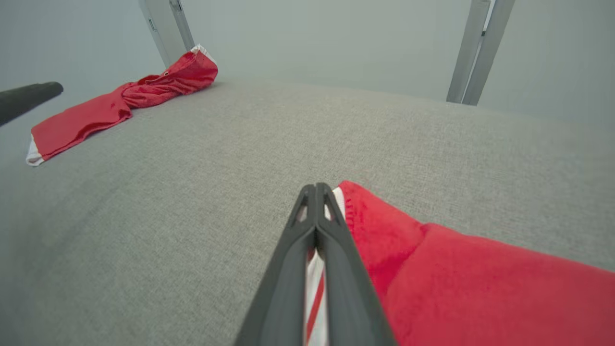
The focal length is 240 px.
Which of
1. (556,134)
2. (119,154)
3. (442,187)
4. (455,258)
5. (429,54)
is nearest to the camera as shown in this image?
(455,258)

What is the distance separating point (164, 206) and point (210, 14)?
0.890 m

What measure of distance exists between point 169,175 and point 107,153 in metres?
0.135

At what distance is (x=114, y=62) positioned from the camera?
30.69 inches

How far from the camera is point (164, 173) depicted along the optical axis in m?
0.259

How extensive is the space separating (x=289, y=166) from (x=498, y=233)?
6.98 inches

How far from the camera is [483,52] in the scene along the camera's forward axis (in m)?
0.509

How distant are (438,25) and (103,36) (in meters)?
0.981

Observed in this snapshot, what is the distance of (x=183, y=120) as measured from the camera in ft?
1.153

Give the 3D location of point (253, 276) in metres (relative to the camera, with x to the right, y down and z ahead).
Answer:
(-0.036, 0.072, 0.162)

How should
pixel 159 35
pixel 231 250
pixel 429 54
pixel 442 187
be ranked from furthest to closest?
pixel 159 35
pixel 429 54
pixel 442 187
pixel 231 250

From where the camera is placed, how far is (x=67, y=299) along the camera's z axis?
0.173m

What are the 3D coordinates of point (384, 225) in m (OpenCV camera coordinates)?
(0.046, 0.031, 0.139)

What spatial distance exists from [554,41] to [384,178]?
541mm

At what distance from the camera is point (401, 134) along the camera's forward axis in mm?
265

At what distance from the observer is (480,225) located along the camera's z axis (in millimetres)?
169

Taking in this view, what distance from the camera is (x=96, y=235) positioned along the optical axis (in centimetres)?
21.1

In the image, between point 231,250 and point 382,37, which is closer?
point 231,250

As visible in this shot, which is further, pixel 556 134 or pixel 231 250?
pixel 556 134

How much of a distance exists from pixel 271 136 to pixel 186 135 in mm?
122

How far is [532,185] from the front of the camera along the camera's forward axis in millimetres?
193

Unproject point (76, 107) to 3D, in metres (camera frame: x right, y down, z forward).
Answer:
(-0.435, -0.122, 0.429)

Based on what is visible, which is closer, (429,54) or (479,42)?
(479,42)
